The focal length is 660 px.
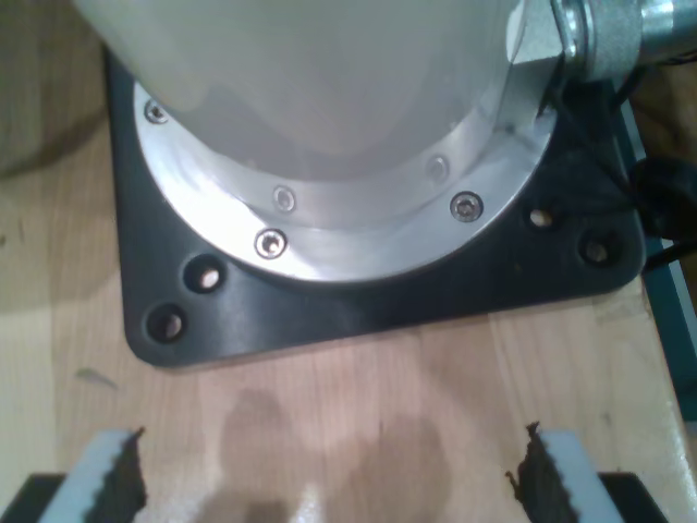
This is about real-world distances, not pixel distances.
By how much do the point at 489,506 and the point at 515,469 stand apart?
0.039 ft

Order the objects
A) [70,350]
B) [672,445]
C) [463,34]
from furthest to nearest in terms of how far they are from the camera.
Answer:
[70,350]
[672,445]
[463,34]

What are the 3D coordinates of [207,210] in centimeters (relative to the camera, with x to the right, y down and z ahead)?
(-4.0, -1.5, 18.5)

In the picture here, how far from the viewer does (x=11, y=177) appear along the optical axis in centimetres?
21.3

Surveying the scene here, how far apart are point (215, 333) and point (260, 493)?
4.5 centimetres

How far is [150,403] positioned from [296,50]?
0.12m

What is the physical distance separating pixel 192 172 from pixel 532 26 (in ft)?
0.32

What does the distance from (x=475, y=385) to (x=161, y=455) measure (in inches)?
3.52

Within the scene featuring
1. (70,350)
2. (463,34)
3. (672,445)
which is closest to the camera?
(463,34)

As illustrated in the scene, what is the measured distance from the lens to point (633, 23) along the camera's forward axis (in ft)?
0.52

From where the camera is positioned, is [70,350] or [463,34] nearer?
[463,34]

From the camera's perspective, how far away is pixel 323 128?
12.8 cm

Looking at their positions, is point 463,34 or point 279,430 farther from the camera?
point 279,430

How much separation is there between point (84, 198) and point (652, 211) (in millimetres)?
168

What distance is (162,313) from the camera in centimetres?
19.3

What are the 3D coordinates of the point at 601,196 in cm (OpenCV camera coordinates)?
(7.1, -2.0, 18.8)

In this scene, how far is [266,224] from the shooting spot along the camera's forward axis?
182 mm

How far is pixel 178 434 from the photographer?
188mm

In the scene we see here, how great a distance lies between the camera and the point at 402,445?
0.594 ft

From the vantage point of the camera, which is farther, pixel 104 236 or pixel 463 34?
pixel 104 236

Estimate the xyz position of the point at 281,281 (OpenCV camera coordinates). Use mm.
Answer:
(-20, 4, 190)

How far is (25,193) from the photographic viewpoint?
21.1cm

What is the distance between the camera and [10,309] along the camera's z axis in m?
0.20
